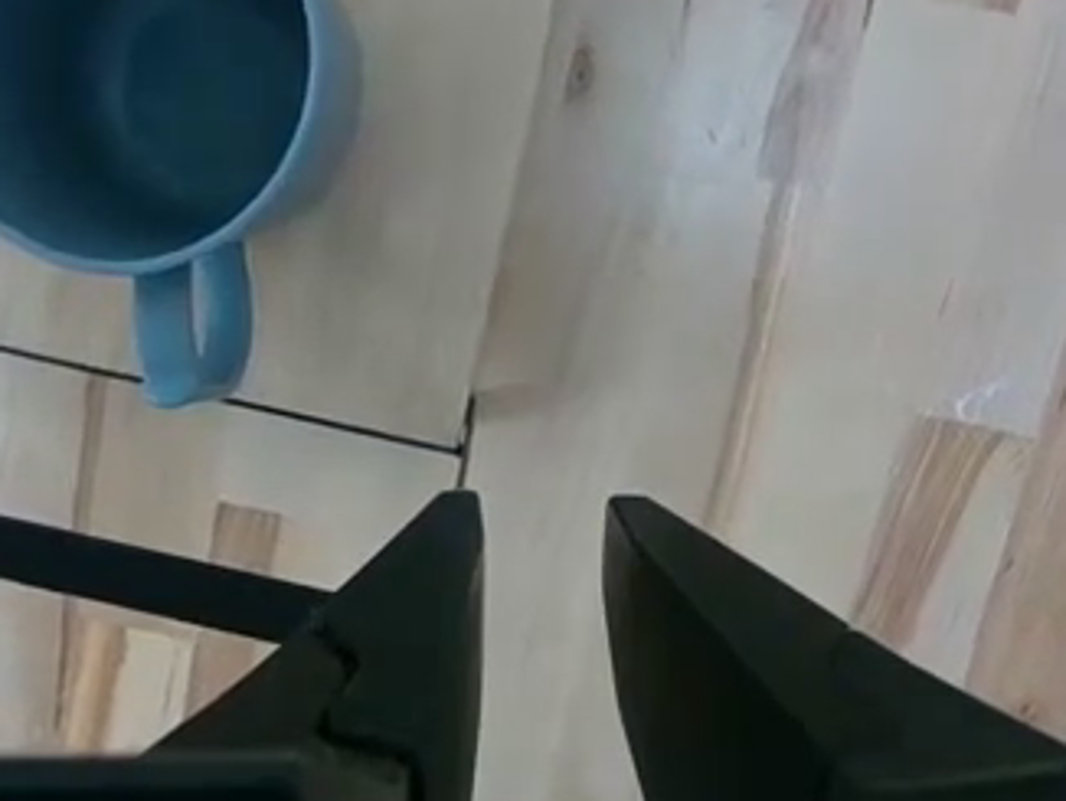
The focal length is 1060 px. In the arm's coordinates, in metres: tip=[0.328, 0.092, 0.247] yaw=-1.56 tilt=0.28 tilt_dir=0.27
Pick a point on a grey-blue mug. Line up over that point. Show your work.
Grey-blue mug: pixel (129, 50)
Spot straight below the gripper: (535, 353)
Gap right in the picture ~ -0.114 m
Gap up in the picture ~ 0.089 m
Picture right, in the arm's axes = (cos(yaw), sin(yaw)) = (cos(-1.56), sin(-1.56)) = (0.011, -1.000)
Picture up, in the arm's axes = (-sin(yaw), cos(yaw)) = (1.000, 0.011)
Move = gap right * picture right + gap up * picture up = -0.114 * (0.011, -1.000) + 0.089 * (1.000, 0.011) = (0.088, 0.115) m
New position = tip + move = (0.328, 0.092) + (0.088, 0.115) = (0.416, 0.207) m
Length of the move = sqrt(0.088**2 + 0.115**2) = 0.145 m
Lined up before moving (within 0.02 m)? 0.145 >= 0.02, so no
